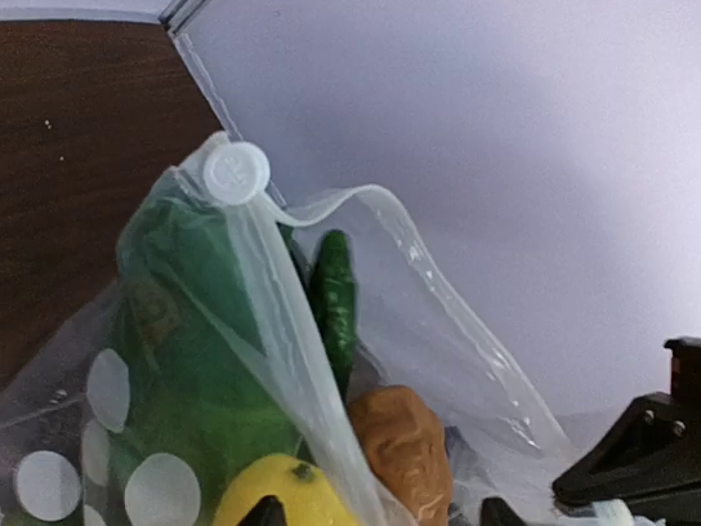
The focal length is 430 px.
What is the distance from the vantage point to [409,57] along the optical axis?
1.454 feet

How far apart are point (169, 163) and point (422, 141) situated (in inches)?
10.65

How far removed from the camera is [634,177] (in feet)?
1.319

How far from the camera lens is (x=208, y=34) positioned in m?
0.504

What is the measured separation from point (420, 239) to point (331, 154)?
0.148 meters

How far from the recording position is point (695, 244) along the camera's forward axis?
0.395 metres

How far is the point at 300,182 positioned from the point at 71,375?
14.54 inches

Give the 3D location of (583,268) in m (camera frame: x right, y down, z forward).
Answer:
(0.272, 0.004, 0.457)

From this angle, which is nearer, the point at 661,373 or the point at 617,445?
the point at 617,445

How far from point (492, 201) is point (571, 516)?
0.381 m

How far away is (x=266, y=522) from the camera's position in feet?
0.249

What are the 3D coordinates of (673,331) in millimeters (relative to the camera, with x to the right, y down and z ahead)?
(408, 81, 438)

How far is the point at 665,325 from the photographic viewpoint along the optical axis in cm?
43.9

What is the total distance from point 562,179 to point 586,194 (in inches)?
1.29

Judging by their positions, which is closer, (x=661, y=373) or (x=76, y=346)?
(x=76, y=346)

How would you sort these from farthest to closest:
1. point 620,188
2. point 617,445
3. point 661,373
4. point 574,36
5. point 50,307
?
point 661,373
point 620,188
point 574,36
point 50,307
point 617,445

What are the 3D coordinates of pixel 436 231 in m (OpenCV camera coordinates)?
(0.101, -0.038, 0.504)

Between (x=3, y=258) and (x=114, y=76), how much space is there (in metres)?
0.229

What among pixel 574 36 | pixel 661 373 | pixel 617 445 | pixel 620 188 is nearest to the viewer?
pixel 617 445

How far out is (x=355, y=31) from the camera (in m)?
0.451

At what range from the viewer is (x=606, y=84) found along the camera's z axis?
381mm

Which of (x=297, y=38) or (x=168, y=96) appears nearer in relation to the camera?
(x=168, y=96)

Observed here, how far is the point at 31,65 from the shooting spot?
11.22 inches
